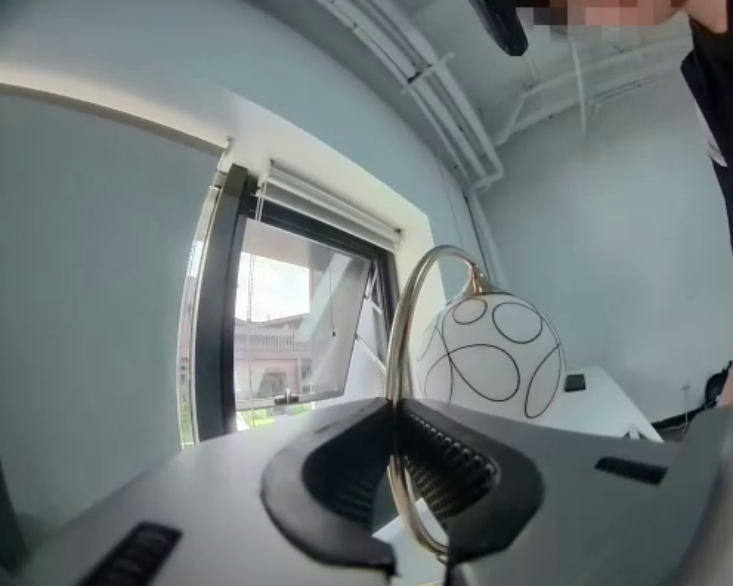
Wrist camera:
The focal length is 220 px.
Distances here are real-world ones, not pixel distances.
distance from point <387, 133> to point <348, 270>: 0.764 metres.
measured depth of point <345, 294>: 1.078 metres.
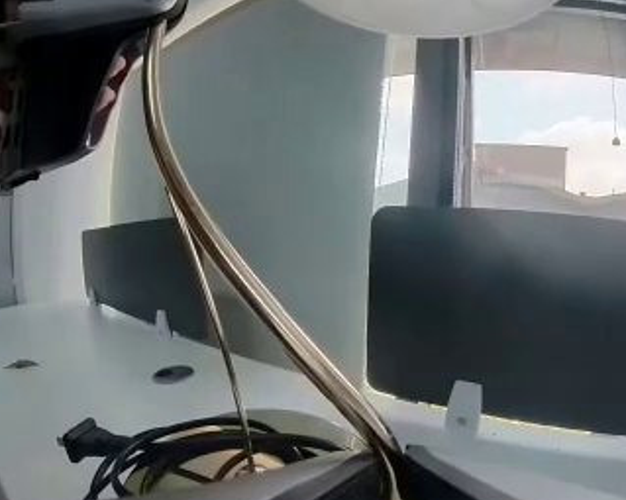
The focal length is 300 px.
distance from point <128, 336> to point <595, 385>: 0.826 metres.
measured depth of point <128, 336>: 0.635 metres.
